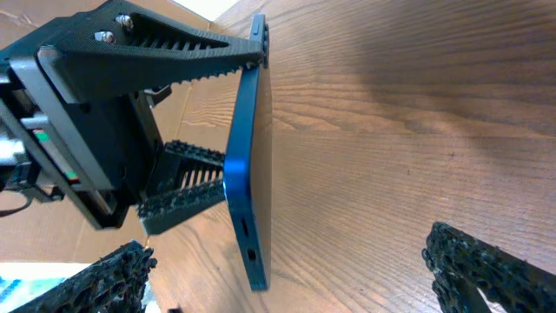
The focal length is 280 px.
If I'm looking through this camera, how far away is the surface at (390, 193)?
Around 25.9 cm.

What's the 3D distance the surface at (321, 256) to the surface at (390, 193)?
10.4 cm

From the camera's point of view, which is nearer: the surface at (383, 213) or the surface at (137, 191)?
The closer one is the surface at (137, 191).

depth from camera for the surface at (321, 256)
It's 30.5 cm away.

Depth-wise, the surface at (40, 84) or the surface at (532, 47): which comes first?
The surface at (40, 84) is closer.

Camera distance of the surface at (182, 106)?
Around 87.5 cm.

